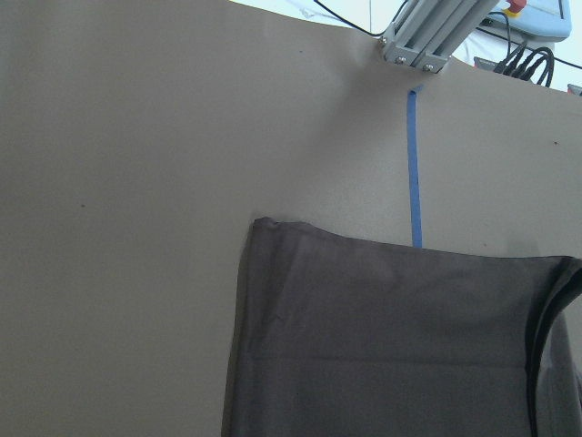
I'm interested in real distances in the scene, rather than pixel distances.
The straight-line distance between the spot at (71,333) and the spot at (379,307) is 23.3 cm.
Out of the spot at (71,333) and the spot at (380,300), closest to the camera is the spot at (71,333).
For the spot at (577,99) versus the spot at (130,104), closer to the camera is the spot at (130,104).
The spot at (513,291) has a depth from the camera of 39.4 cm.
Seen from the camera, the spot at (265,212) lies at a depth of 35.7 cm.
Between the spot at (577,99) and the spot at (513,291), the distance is 28.9 cm.
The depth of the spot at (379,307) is 35.4 cm.
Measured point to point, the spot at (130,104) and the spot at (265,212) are 14.5 cm apart.
